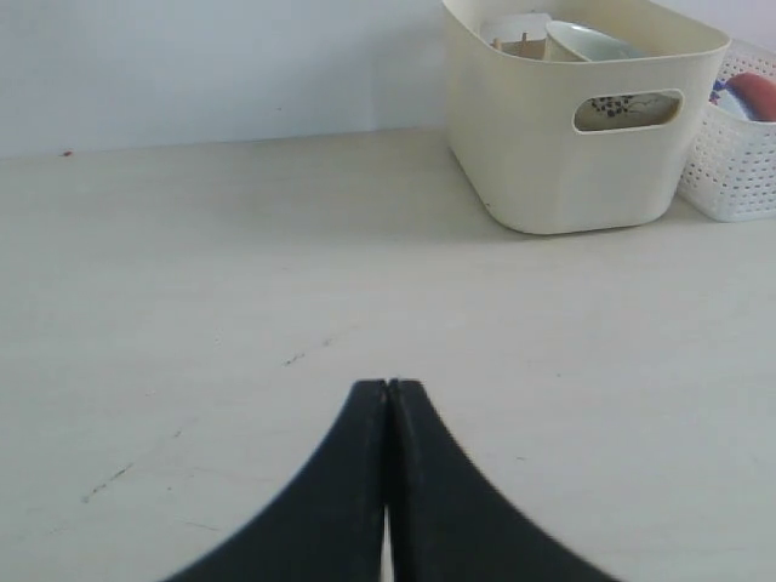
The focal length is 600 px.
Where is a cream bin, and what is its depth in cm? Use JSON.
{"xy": [570, 158], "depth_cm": 44.0}
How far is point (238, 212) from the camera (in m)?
0.537
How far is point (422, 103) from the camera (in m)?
0.676
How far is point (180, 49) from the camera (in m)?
0.605
